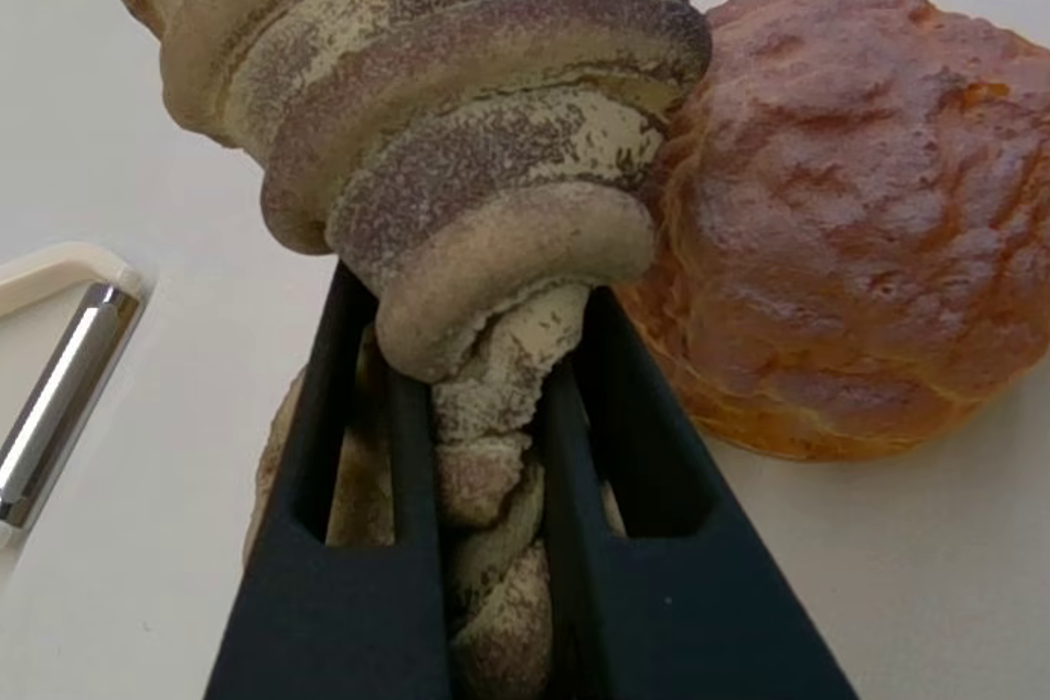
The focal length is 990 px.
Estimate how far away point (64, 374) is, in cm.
20.5
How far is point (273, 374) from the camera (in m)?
0.197
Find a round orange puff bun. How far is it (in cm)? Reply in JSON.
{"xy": [877, 188], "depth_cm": 11.8}
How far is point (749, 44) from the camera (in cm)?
13.6
